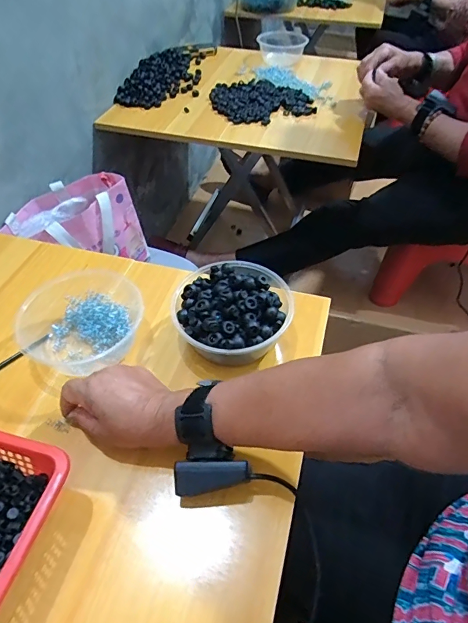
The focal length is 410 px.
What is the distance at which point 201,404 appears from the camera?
0.371 metres

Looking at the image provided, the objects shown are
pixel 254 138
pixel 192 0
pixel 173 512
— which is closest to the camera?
pixel 173 512

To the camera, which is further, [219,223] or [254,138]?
[219,223]

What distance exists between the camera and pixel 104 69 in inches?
36.12

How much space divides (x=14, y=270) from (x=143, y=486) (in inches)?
15.22

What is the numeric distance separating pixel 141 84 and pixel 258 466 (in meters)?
0.947

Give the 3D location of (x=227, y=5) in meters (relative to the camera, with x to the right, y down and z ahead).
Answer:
(-0.024, -1.088, 1.462)

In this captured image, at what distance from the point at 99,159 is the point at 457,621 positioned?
1.030 meters

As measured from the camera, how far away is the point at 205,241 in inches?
56.83

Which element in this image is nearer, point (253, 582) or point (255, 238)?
point (253, 582)

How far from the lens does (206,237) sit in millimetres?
1429

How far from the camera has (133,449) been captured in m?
0.405

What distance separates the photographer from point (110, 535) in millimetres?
373

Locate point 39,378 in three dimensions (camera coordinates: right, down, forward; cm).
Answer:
(-23.0, 7.9, 48.7)

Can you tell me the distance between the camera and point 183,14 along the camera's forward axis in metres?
1.202

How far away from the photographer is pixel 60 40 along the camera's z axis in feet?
2.572

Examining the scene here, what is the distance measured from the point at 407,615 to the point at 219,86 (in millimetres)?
1076

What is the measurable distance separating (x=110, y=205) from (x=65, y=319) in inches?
12.10

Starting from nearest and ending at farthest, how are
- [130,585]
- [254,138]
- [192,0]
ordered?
1. [130,585]
2. [254,138]
3. [192,0]

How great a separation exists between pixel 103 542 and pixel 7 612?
85 millimetres

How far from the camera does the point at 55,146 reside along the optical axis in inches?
33.01

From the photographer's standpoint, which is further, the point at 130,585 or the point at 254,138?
the point at 254,138

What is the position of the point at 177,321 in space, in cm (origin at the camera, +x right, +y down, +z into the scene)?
(-6.5, 1.2, 47.8)
